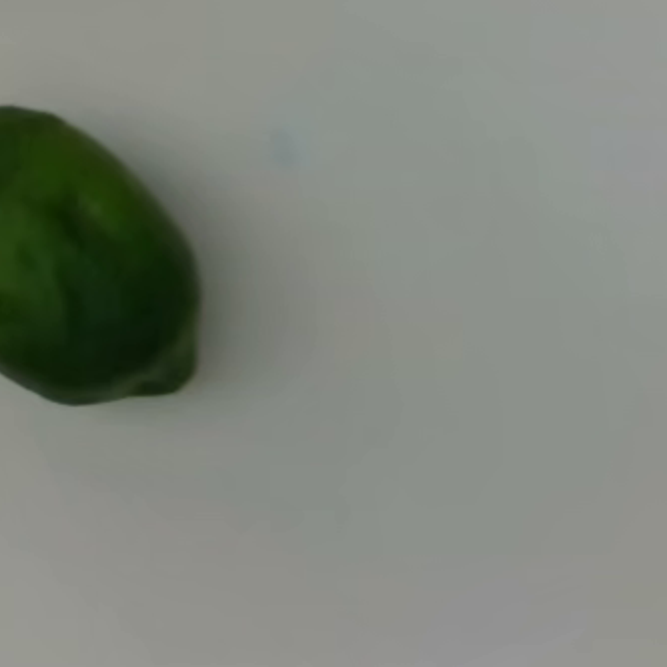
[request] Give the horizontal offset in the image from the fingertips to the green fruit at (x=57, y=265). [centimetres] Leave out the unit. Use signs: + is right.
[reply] -7.0
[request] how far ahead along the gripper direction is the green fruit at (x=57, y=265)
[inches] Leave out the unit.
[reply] 6.5
